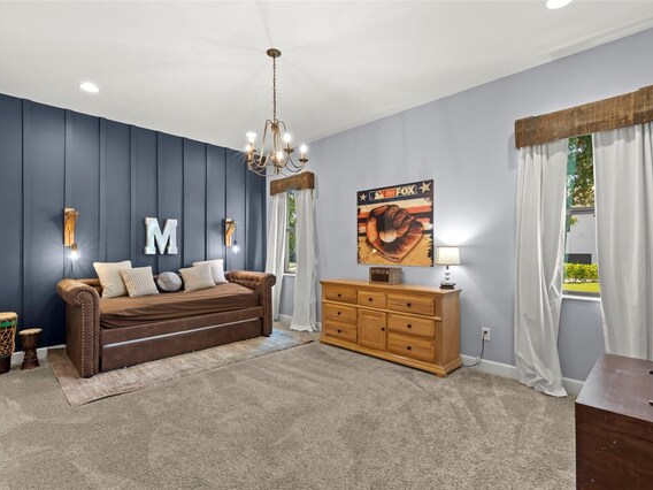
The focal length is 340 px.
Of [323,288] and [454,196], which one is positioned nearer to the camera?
[454,196]

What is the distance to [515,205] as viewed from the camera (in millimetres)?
3230

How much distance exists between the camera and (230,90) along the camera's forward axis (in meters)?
3.68

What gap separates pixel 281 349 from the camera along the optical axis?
13.6 feet

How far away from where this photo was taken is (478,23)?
8.48 feet

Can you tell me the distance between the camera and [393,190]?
4.21 metres

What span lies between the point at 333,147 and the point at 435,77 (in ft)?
6.20

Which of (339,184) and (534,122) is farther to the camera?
(339,184)

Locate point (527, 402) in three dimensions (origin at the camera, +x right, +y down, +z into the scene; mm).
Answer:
(1610, 1259, 2706)

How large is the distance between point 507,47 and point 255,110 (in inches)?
110

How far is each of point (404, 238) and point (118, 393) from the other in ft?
10.6

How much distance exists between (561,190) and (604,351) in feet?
4.46

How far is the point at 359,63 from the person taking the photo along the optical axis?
3160 millimetres

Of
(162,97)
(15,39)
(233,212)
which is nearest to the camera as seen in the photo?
(15,39)

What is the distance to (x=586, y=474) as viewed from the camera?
1.30 meters

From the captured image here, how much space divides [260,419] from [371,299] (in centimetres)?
185

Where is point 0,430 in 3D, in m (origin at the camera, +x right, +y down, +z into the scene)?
(-2.18, 1.24, 2.28)

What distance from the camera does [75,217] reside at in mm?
4174

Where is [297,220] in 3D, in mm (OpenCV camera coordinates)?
(-461, -390, 5343)

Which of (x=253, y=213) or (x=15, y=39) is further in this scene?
(x=253, y=213)

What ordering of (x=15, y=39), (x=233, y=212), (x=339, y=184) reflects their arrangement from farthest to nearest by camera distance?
(x=233, y=212), (x=339, y=184), (x=15, y=39)

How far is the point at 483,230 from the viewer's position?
3.46m

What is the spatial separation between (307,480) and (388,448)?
0.55m
